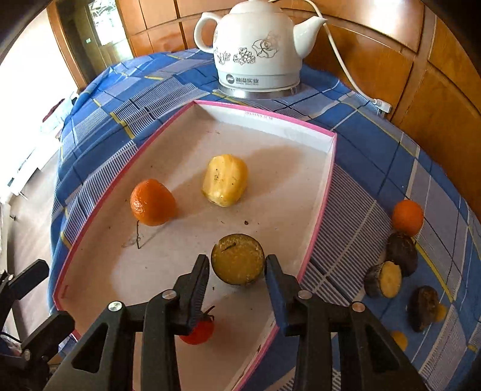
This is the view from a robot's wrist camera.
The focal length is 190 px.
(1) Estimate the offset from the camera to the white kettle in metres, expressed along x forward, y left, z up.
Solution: (0.193, -0.021, 0.216)
